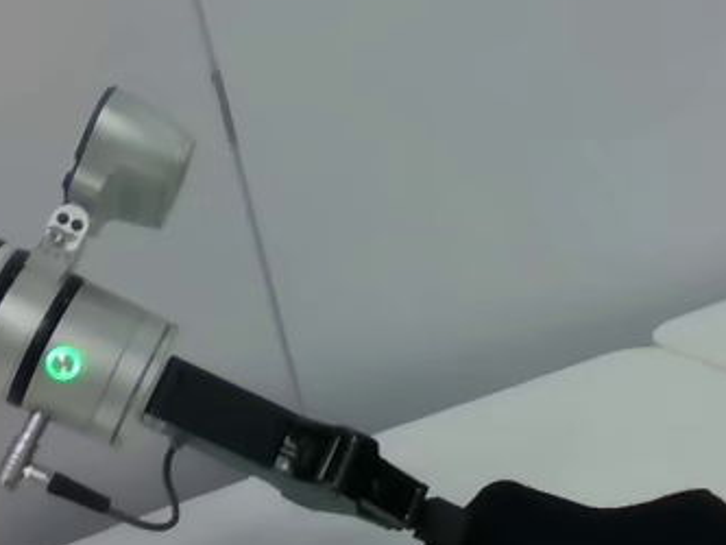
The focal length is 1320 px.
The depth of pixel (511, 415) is 76.5 cm.
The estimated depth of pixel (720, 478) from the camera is 62.4 cm.
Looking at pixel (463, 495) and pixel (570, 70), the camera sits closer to pixel (463, 495).
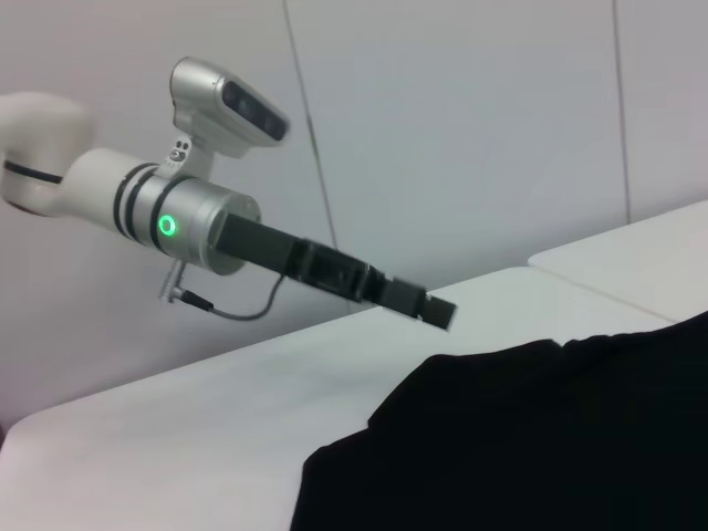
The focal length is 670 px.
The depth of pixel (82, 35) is 68.4 cm.
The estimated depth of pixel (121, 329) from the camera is 75.5 cm.
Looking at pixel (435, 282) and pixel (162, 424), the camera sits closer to pixel (162, 424).
